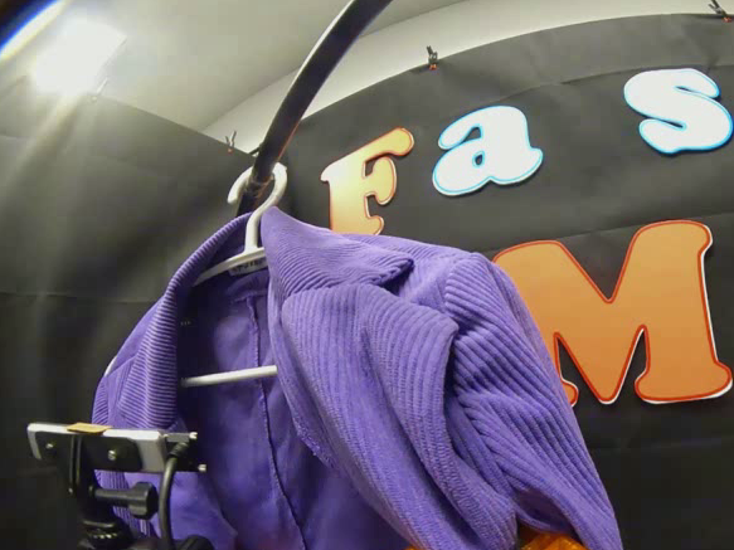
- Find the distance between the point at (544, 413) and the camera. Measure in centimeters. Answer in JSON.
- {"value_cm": 10.9}
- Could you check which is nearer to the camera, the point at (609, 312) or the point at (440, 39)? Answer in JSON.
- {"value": "point at (609, 312)"}
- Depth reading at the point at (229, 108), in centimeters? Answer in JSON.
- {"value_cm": 253.9}
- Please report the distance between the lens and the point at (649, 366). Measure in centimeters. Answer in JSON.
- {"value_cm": 49.2}
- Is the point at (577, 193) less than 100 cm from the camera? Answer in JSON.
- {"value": true}
